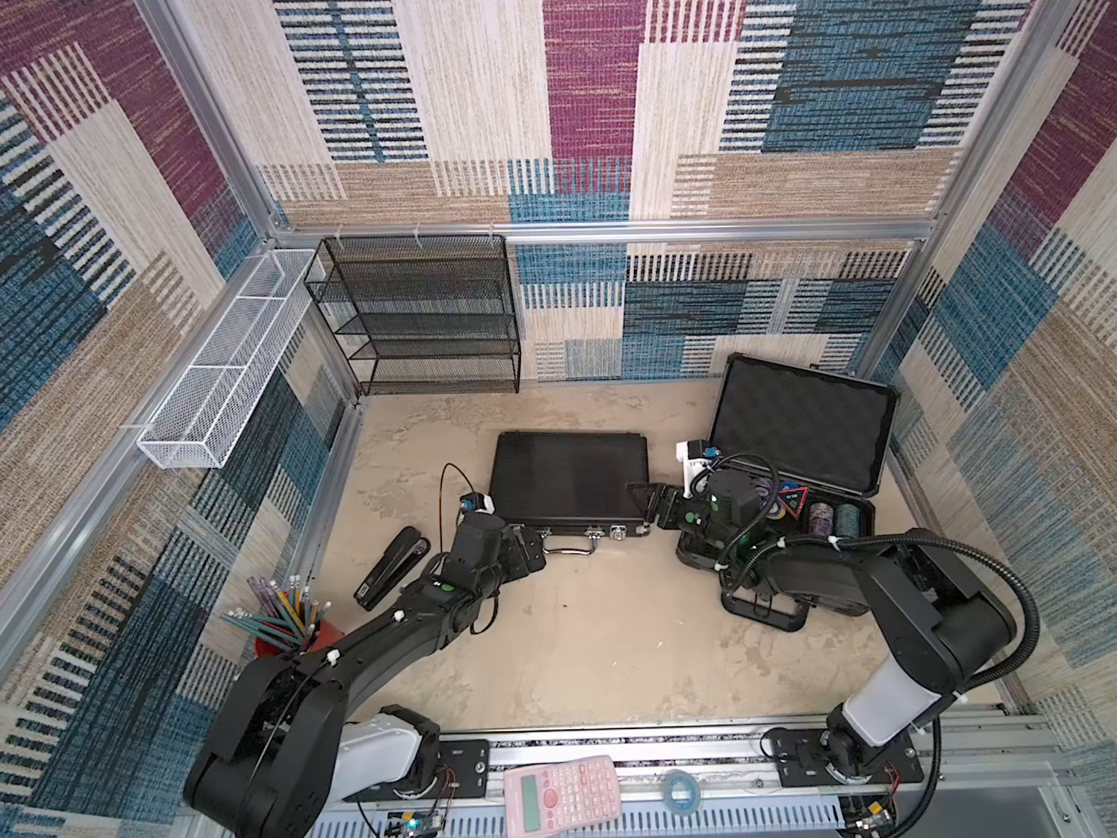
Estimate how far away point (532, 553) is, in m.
0.814
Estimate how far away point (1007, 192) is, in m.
0.821
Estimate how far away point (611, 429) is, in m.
1.153
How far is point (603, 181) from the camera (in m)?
0.902
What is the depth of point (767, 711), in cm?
80.1
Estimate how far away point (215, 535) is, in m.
0.804
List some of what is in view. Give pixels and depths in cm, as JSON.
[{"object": "black wire mesh shelf", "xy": [412, 313], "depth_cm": 111.8}, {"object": "blue tape roll", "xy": [671, 779], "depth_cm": 73.1}, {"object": "red pencil cup", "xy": [278, 607], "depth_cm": 77.1}, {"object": "white wire mesh basket", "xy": [200, 419], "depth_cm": 71.9}, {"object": "pink calculator", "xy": [553, 800], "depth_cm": 71.2}]
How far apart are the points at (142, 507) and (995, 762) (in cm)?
121.4
